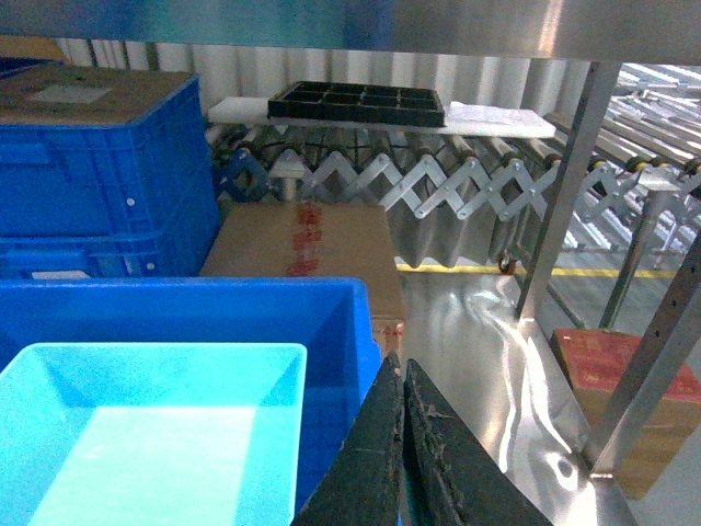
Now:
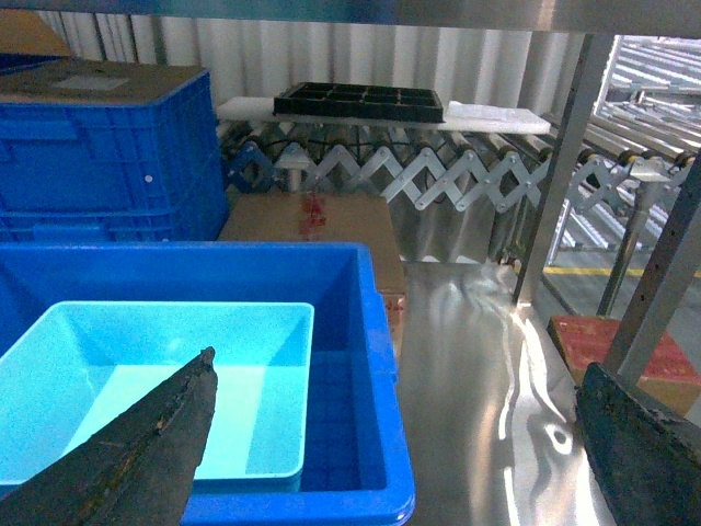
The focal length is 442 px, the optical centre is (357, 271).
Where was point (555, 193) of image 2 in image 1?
[563, 207]
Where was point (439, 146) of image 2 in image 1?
[439, 148]
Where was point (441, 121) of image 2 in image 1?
[443, 125]
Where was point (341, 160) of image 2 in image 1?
[338, 167]
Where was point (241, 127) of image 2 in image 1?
[234, 130]
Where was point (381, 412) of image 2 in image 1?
hidden
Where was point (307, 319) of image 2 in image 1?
[299, 360]
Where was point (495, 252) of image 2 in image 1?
[496, 253]
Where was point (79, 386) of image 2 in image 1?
[56, 431]
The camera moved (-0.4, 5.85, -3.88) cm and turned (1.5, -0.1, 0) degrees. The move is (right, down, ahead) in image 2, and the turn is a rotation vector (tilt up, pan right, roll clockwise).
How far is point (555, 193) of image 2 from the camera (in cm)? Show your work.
Same point in image 1: (563, 207)
Lens distortion: small
Corrected for the turn = (563, 207) rotated by (-1.5, 0.1, 0) degrees = (563, 219)
Disparity in y = 219 − 193 = 26 px
Pixels from centre = 219 − 271 = -52 px
Depth = (focal length × move down − pixels from centre × move ahead) / disparity = (442 × 5.85 − (-52) × (-3.88)) / 26 = (2585.7 − 201.76) / 26 = 2383.94 / 26 = 91.7 cm
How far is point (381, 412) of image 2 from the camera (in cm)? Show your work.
Same point in image 1: hidden, so can't triangulate
Estimated depth ≈ 33.8 cm
